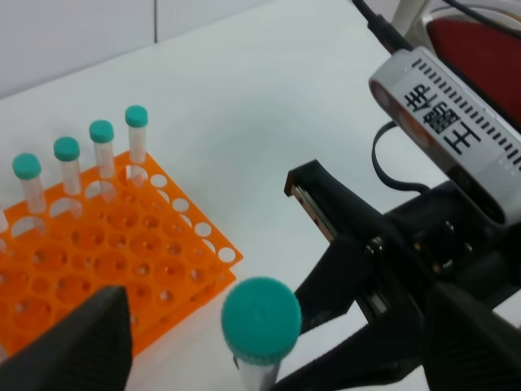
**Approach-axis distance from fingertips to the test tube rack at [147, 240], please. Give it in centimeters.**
33.2 cm.

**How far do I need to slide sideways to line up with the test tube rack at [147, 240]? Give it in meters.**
Left by 0.117 m.

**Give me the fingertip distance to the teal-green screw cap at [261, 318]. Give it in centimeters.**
0.5 cm.

